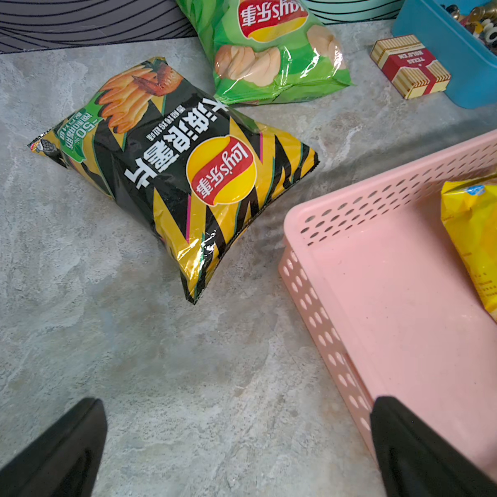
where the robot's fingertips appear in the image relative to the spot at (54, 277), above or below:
Below
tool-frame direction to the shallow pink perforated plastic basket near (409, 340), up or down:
Down
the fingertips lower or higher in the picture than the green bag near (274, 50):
Lower
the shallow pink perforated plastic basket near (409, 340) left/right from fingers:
15cm right
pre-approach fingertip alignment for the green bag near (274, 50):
4cm right, then 13cm up
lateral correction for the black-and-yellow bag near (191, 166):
Left
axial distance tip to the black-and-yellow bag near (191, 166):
16cm
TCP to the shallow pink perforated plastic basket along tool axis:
12cm
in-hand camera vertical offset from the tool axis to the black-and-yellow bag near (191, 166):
4cm up
